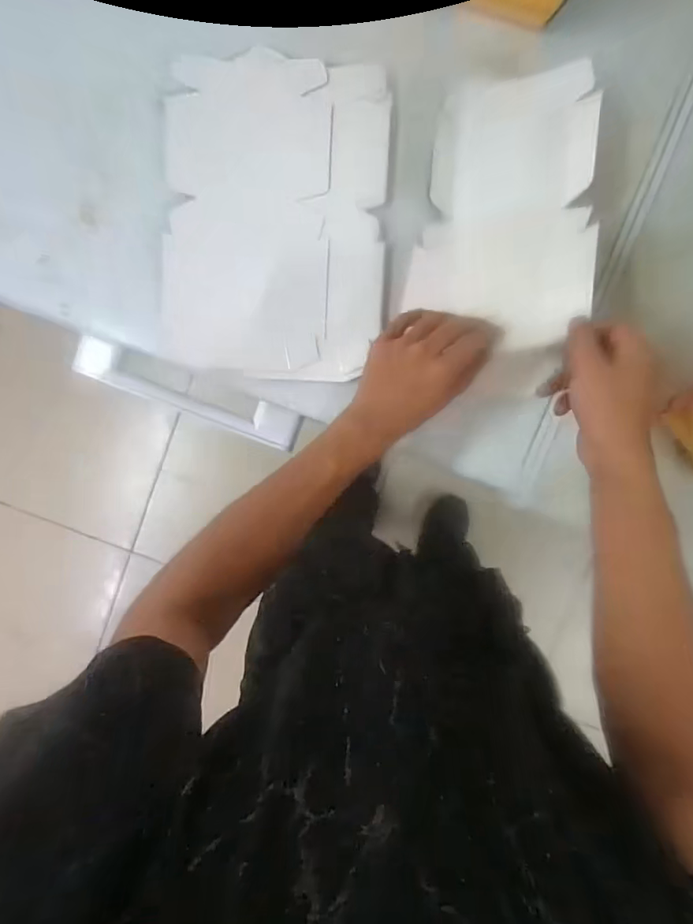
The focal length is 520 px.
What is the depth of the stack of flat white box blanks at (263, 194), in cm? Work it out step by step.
Edges: (277, 51), (277, 380)
Physical size ≈ 36.3 cm
Size in pixels = 380 - 51 = 329 px
Depth = focal length · physical size / size in pixels = 520 · 36.3 / 329 = 57.4 cm
